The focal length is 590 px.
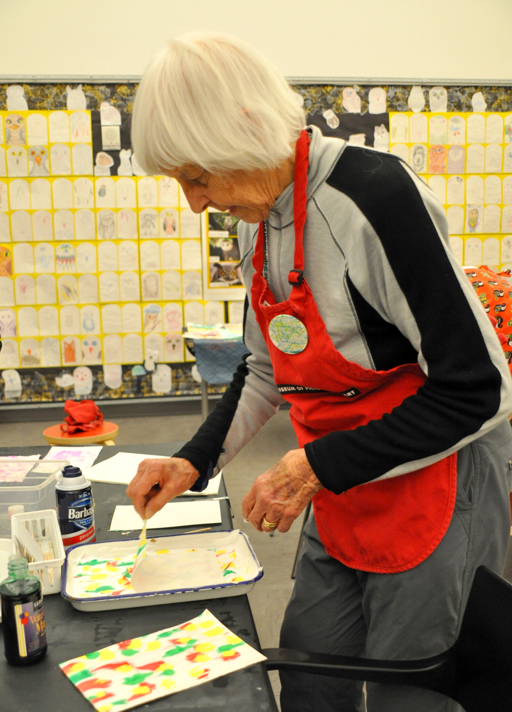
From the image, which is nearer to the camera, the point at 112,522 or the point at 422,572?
the point at 422,572

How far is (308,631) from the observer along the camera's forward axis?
107cm

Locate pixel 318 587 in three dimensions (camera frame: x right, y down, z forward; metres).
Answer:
(0.11, 0.42, 1.07)

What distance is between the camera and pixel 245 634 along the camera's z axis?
2.75 ft

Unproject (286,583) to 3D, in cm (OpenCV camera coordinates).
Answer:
(12, 94, 246)

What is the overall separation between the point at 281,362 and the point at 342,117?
4194 millimetres

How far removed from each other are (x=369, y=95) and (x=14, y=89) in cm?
270

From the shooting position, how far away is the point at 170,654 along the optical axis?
79 centimetres

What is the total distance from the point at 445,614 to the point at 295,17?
4.70m

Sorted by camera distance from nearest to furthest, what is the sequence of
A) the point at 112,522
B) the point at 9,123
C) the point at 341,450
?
the point at 341,450, the point at 112,522, the point at 9,123

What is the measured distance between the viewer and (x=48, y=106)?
14.5 feet

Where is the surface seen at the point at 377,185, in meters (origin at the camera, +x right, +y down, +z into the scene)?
(0.17, -0.24, 0.84)

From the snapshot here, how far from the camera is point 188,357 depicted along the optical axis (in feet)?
15.9

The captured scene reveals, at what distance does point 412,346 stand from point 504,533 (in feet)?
1.11

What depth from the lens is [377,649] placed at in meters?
0.93

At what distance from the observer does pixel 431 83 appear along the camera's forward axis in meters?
4.67

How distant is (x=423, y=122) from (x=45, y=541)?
15.2 feet

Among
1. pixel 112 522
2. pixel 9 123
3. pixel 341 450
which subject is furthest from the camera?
pixel 9 123

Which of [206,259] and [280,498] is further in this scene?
[206,259]

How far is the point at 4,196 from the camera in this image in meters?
4.48

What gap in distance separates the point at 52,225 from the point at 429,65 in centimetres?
319

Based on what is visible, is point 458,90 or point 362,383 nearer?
point 362,383

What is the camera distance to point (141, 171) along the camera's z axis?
4.68m
